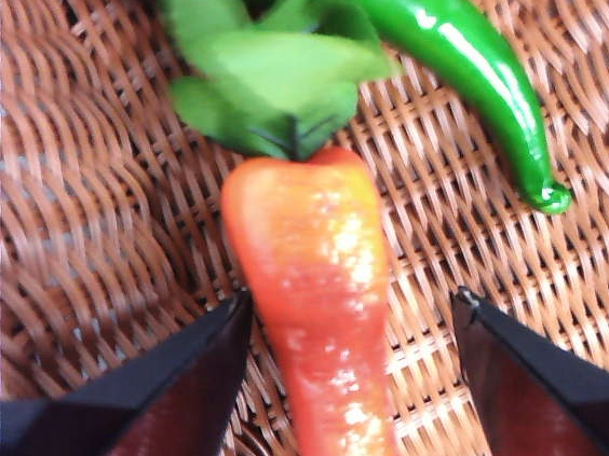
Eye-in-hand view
Tearing strips off a print of this image starting at its top, which of the carrot at 313,290 or the long green vegetable at 454,43 is torn away first?
the long green vegetable
Splitting the picture with one vertical line so the long green vegetable at 454,43 and the carrot at 313,290 land on different sides, which side gets the carrot at 313,290: right or left?
left
If the arm is centered on the long green vegetable at 454,43 and needs to be centered on the carrot at 313,290, does it move right or left in the camera view?
left
